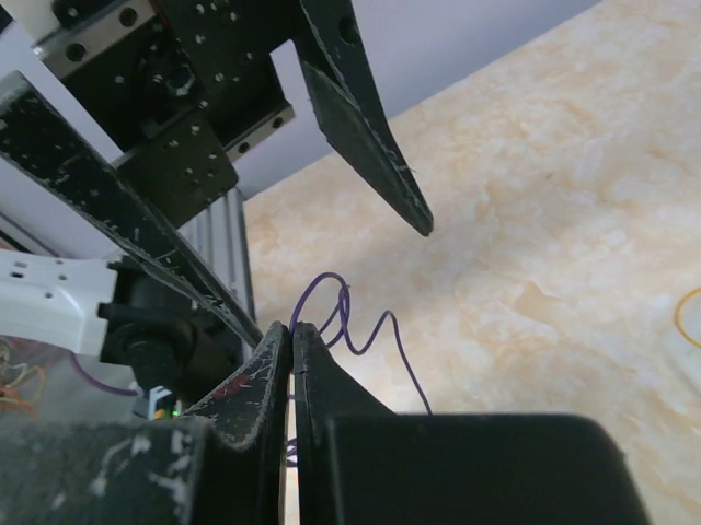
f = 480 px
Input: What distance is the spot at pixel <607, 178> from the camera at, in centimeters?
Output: 42.0 cm
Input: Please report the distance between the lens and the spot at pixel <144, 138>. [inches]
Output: 6.9 in
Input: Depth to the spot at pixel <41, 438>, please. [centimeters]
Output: 3.1 cm
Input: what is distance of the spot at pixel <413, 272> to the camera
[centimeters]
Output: 44.5 cm
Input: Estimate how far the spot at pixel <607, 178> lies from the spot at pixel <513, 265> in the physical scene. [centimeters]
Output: 11.1 cm
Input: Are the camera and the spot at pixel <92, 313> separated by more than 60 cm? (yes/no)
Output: no
